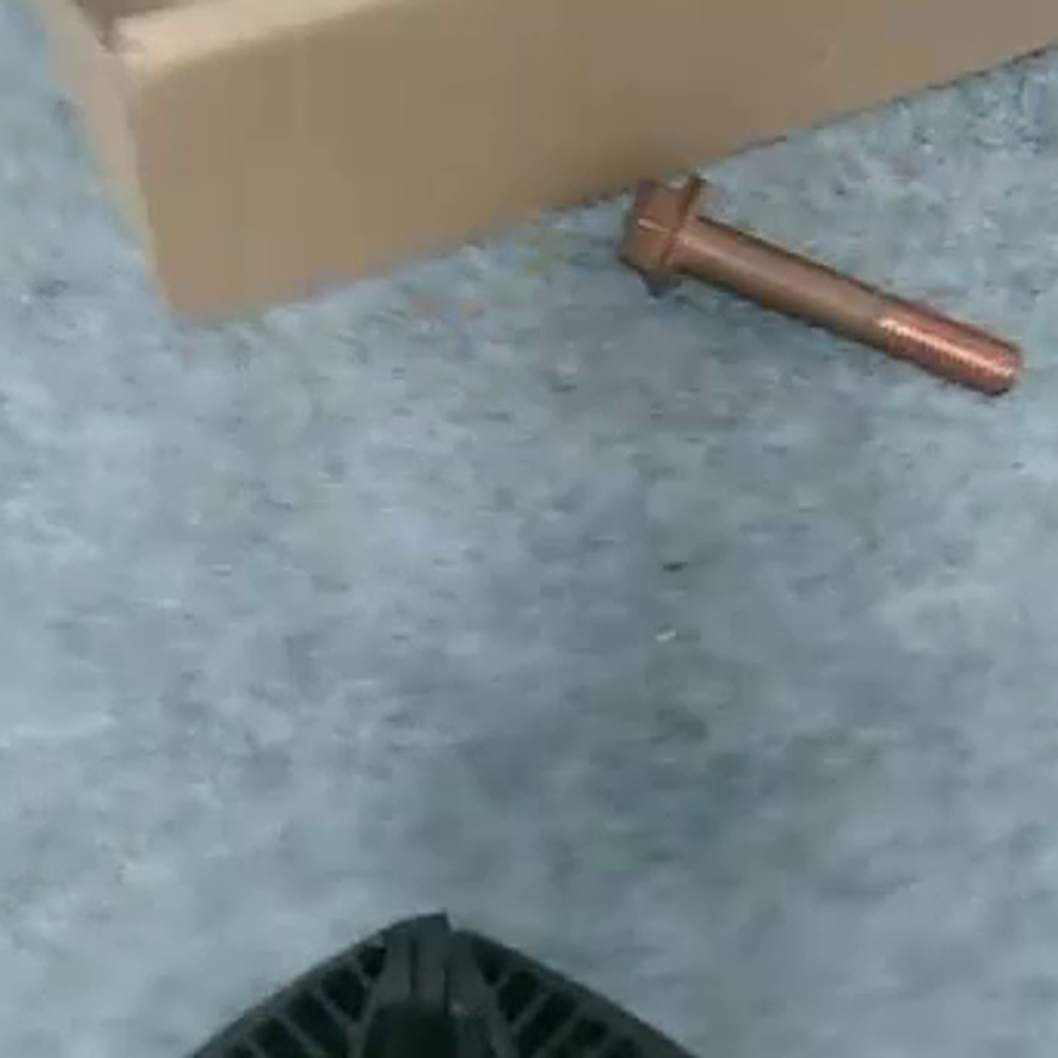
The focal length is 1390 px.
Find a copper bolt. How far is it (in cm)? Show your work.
Position in the image: (673, 242)
Edge pixels: (629, 218), (973, 327)
Span in pixels = sqrt((973 - 629)^2 + (327 - 218)^2) = 361 px
True span ≈ 6.5 cm
Distance = focal length * true span / span in pixels = 1390 * 6.5 / 361 = 25.0 cm
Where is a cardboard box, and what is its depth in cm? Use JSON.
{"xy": [297, 137], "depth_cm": 19.9}
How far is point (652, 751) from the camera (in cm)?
23.2
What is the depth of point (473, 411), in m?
0.241
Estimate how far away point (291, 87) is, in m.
0.188
